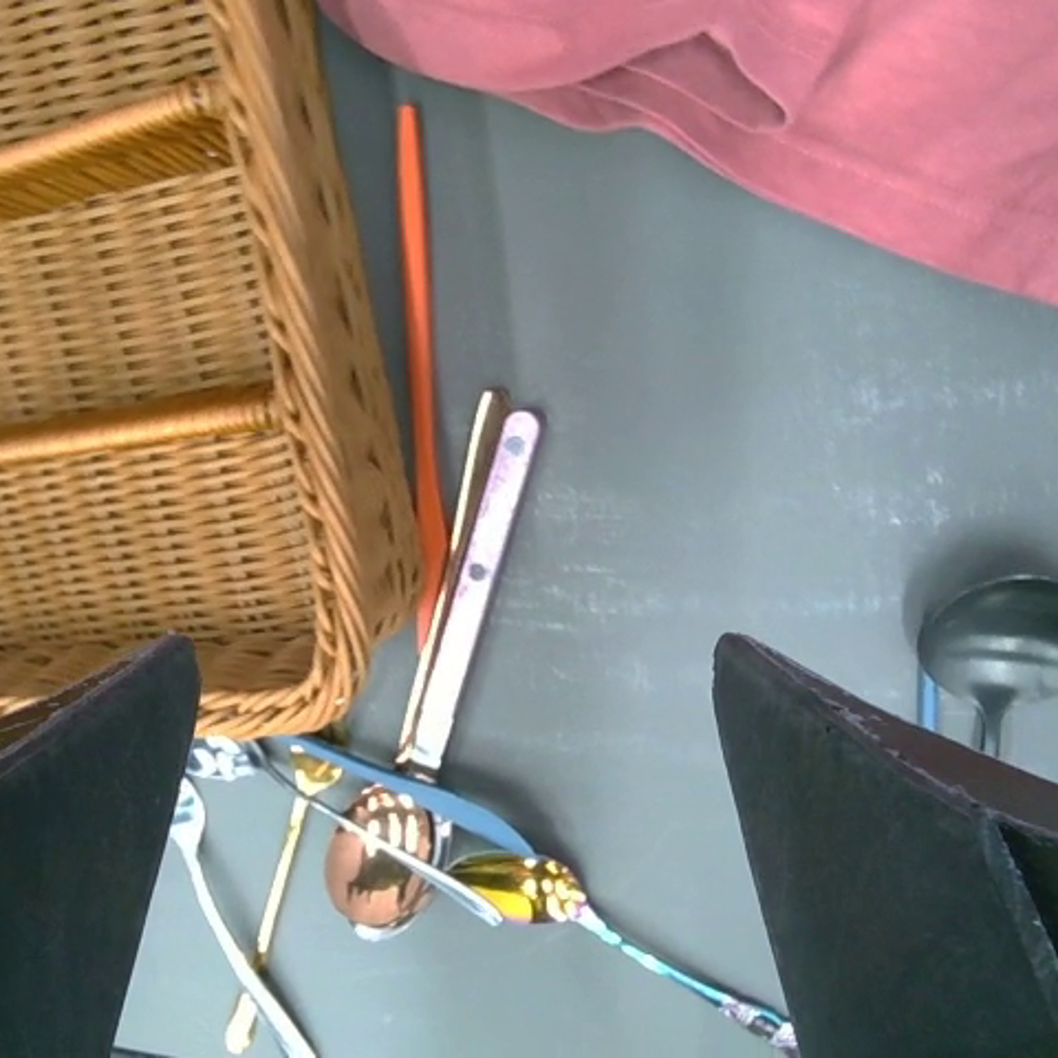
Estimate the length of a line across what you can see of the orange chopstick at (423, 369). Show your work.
Physical size ≈ 17.0 cm
Edge pixels: (412, 106), (434, 610)
Size in pixels = √((434 − 412)² + (610 − 106)²) = 504 px
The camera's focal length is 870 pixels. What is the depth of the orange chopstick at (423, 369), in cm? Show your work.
Depth = focal length × physical size ÷ size in pixels = 870 × 17.0 ÷ 504 = 29.3 cm
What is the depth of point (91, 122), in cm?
24.5
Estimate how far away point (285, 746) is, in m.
0.354
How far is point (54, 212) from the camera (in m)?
0.319
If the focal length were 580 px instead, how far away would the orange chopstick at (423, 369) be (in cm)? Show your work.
Depth = focal length × physical size ÷ size in pixels = 580 × 17.0 ÷ 504 = 19.6 cm
